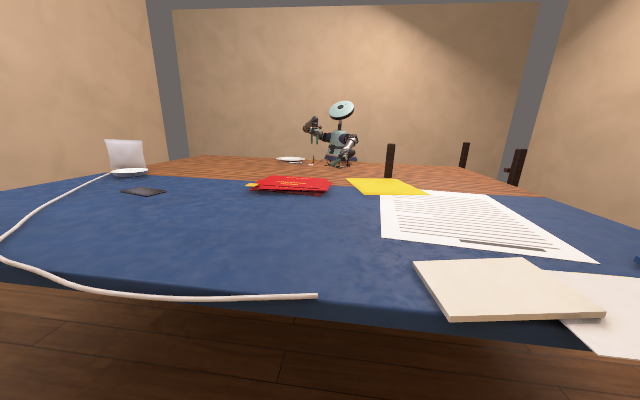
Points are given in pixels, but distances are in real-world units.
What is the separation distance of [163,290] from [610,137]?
3.43m

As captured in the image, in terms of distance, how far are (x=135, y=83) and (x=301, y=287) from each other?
3.89 m

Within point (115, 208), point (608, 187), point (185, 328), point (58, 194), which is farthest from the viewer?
point (608, 187)

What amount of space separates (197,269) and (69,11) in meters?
3.45

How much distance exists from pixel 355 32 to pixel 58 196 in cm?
381.0

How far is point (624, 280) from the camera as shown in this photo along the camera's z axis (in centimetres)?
52.4

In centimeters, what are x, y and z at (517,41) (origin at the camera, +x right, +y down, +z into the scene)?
(270.0, -216.7, 328.5)

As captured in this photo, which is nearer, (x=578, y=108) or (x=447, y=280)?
(x=447, y=280)

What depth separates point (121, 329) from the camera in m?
1.25

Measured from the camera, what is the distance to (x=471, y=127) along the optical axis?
11.979 ft

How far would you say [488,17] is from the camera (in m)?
3.25

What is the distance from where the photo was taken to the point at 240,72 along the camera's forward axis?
3.83 metres

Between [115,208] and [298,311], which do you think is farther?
[115,208]

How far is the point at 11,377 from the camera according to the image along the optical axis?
100.1 centimetres

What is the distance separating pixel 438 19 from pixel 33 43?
4.46m

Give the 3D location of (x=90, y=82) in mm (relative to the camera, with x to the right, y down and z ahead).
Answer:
(-2457, -1258, 2573)

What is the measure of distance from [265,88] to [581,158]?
401.4 cm

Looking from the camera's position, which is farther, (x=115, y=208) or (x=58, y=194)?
(x=58, y=194)

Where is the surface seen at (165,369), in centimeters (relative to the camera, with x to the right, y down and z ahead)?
(-67.8, 74.3, 105.4)

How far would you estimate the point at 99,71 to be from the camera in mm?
2656

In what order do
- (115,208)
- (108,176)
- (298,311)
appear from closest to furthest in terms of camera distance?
1. (298,311)
2. (115,208)
3. (108,176)

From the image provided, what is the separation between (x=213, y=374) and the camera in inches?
40.92

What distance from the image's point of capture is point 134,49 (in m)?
3.06
